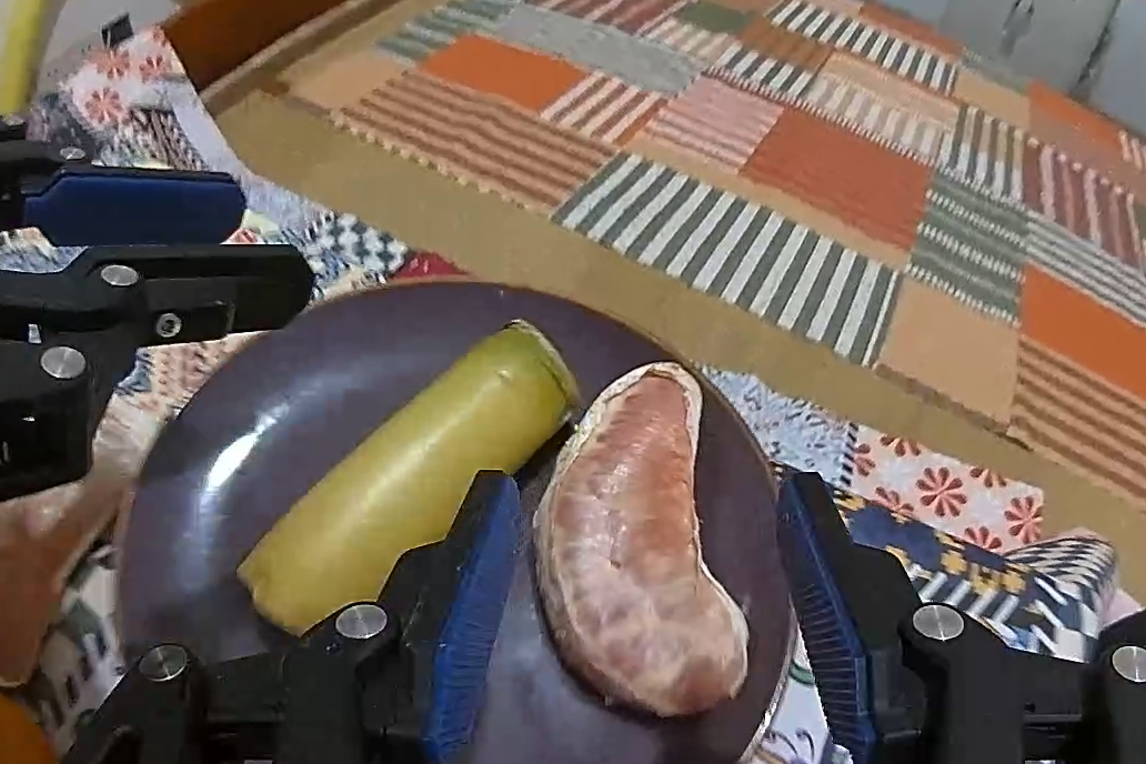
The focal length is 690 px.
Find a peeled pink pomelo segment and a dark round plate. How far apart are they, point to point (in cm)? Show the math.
Peeled pink pomelo segment: pixel (642, 556), depth ≈ 16.8 cm
Dark round plate: pixel (218, 468), depth ≈ 18.0 cm
Gap in the image plane ≈ 13.1 cm
Depth gap = 18.0 − 16.8 = 1.2 cm
Distance = √(gap in the image plane² + depth gap²) = √(13.1² + 1.2²) = 13.2 cm
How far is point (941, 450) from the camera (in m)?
0.467
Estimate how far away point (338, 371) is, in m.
0.211
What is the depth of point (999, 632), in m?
0.192
